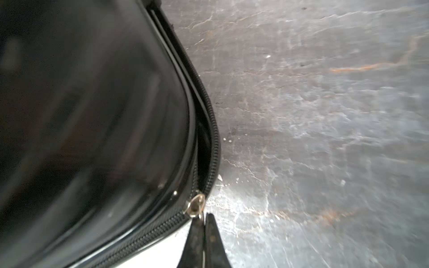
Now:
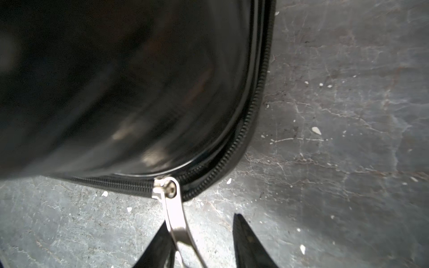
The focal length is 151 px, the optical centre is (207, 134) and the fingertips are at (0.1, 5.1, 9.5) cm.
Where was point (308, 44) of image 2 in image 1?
[217, 105]
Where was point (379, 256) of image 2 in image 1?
out of view
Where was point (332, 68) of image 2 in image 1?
[232, 126]
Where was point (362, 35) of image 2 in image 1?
[252, 103]
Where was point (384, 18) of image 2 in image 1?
[265, 92]
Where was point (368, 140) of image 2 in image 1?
[252, 186]
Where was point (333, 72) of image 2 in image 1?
[233, 130]
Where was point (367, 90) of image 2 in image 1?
[253, 146]
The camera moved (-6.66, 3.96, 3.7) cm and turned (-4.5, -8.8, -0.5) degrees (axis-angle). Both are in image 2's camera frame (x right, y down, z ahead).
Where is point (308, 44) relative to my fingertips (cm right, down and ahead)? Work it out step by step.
Match in image 1: (217, 105)
Lens distortion: small
Without the rotation = (217, 105) rotated by (4.5, 8.8, 0.5) degrees = (241, 92)
Parallax in x = 241 - 308 = -67 px
Pixels from centre = 241 - 207 = 34 px
Depth = (focal length · move right - pixels from centre · move ahead) / parallax = (151 · (-6.66) - 34 · 3.7) / (-67) = (-1005.66 - 125.8) / (-67) = -1131.46 / (-67) = 16.9 cm
Right of the camera ≈ 11.3 cm
Down from the camera ≈ -9.4 cm
Offset = (right, down, depth) - fingertips = (11.3, -9.4, 16.9) - (0.1, 5.1, 9.5) = (11.2, -14.5, 7.4) cm
Between the fingers? no
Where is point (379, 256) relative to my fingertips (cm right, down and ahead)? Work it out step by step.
Match in image 1: out of view, so can't triangulate
Depth ≈ 12.1 cm
Right of the camera ≈ 13.8 cm
Down from the camera ≈ 9.2 cm
Offset = (right, down, depth) - fingertips = (13.8, 9.2, 12.1) - (0.1, 5.1, 9.5) = (13.7, 4.1, 2.6) cm
Between the fingers? no
